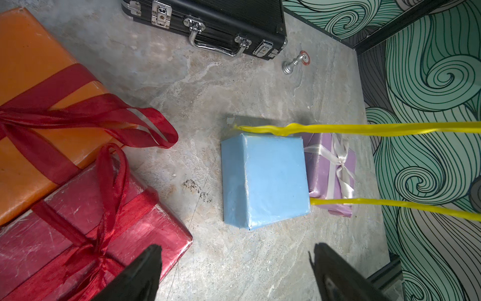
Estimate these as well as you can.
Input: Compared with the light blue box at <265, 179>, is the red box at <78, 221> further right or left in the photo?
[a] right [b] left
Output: b
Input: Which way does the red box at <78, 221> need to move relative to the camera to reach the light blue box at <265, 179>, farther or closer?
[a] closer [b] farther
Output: b
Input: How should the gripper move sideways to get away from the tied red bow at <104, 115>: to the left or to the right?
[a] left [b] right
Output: b
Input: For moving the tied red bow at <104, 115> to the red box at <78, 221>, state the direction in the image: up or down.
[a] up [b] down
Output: b
